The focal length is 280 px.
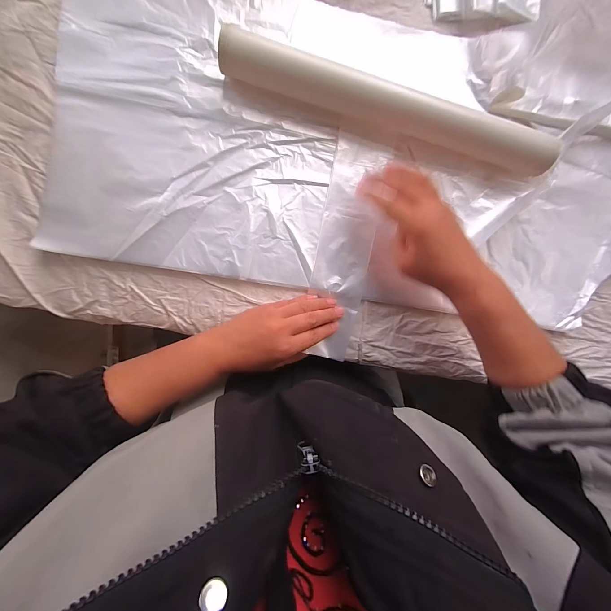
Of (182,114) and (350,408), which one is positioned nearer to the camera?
(350,408)

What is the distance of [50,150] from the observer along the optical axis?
0.988 feet

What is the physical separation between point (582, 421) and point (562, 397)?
21 millimetres

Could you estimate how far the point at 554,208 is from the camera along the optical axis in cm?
34.1

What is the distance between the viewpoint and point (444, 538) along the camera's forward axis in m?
0.13

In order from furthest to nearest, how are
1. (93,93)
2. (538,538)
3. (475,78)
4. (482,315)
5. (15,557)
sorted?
(475,78) → (93,93) → (482,315) → (538,538) → (15,557)

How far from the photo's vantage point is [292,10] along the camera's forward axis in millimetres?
308

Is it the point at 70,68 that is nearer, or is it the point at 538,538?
the point at 538,538

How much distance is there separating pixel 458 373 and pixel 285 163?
1.072ft

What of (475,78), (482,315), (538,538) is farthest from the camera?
(475,78)

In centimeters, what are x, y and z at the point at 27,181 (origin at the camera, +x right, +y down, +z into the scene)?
(-29.4, -13.2, 30.0)

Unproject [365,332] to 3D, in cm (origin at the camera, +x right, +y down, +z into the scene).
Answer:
(7.2, 3.2, 33.8)

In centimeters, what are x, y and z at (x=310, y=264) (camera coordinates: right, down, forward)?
(0.5, -4.6, 32.5)

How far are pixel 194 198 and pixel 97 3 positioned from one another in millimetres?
207

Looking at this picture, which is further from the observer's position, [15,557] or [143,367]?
[143,367]

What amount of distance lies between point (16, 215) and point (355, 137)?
0.37 m

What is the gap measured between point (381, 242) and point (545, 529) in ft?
0.87

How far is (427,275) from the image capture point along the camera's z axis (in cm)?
27.0

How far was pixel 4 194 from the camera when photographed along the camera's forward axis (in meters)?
0.30

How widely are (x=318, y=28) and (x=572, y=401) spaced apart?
446 millimetres

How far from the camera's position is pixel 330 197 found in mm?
321

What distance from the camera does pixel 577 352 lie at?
0.36m

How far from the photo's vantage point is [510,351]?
25.5 centimetres
